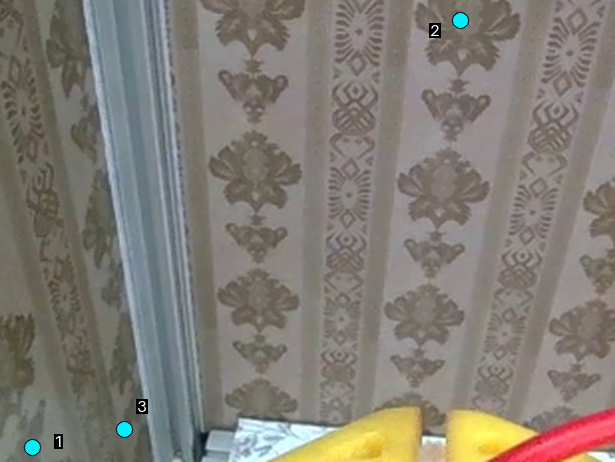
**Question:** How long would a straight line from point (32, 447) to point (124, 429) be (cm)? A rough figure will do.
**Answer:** 17 centimetres.

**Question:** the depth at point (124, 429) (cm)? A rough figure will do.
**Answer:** 67 centimetres.

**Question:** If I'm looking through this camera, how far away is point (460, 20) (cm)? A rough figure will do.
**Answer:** 49 centimetres.

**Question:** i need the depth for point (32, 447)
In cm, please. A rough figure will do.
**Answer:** 50 centimetres.

